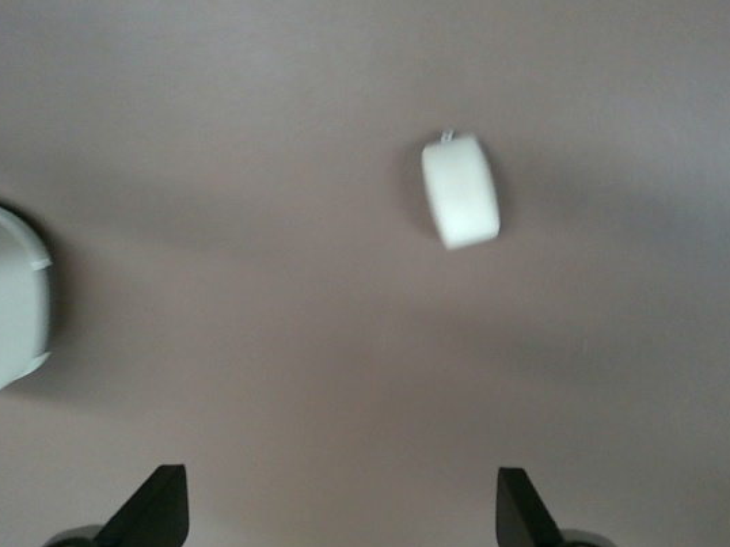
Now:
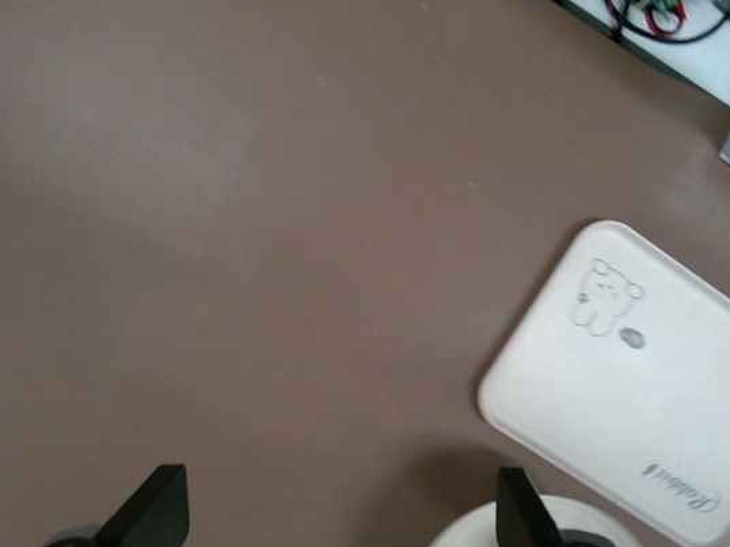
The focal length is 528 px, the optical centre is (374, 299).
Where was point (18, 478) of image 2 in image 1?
[309, 500]
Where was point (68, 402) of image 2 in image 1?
[341, 421]
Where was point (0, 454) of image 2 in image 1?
[285, 480]
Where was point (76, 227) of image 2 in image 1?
[299, 223]
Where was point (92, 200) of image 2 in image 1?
[310, 184]
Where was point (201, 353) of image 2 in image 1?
[484, 343]
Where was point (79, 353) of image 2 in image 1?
[340, 369]
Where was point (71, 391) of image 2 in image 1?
[341, 410]
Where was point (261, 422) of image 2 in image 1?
[570, 408]
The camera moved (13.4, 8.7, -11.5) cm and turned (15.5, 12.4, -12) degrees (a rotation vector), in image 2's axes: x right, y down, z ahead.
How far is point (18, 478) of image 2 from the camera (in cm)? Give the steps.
Match in image 1: (309, 500)
Lens distortion: small
With the camera's turn undone = (309, 500) rotated by (-15.5, -12.4, 12) degrees = (98, 671)
Parallax in y = 671 - 478 = 193 px
Pixels from centre = 671 - 299 = 372 px
Depth = (focal length · move down - pixels from centre · move ahead) / parallax = (528 · 8.7 - 372 · (-11.5)) / 193 = (4593.6 - (-4278)) / 193 = 8871.6 / 193 = 46.0 cm
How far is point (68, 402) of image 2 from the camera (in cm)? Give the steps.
Match in image 1: (341, 421)
Lens distortion: small
With the camera's turn undone = (341, 421) rotated by (-15.5, -12.4, 12) degrees = (167, 571)
Parallax in y = 571 - 402 = 169 px
Pixels from centre = 571 - 299 = 272 px
Depth = (focal length · move down - pixels from centre · move ahead) / parallax = (528 · 8.7 - 272 · (-11.5)) / 169 = (4593.6 - (-3128)) / 169 = 7721.6 / 169 = 45.7 cm
